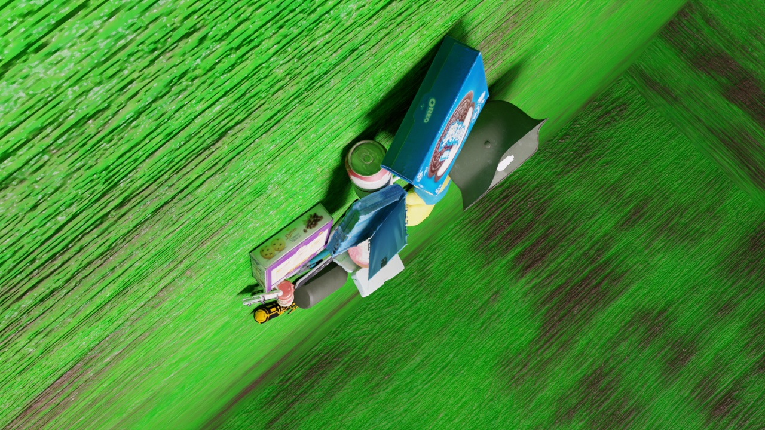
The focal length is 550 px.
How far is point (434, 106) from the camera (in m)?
0.801
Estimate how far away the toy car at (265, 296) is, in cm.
105.6
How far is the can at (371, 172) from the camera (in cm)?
85.9
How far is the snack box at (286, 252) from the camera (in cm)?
94.4
